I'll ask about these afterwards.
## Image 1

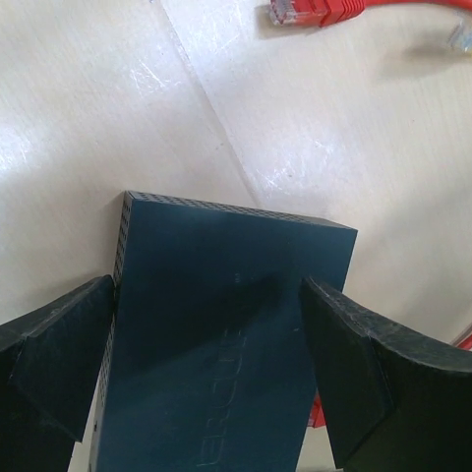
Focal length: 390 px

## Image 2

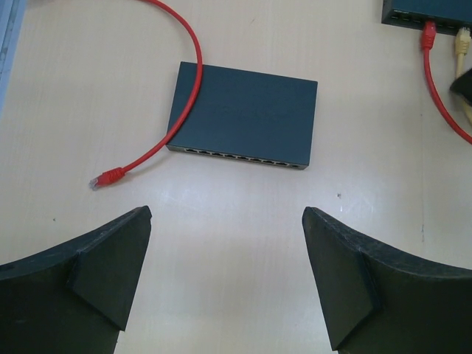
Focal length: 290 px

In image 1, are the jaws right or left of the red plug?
left
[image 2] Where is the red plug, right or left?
right
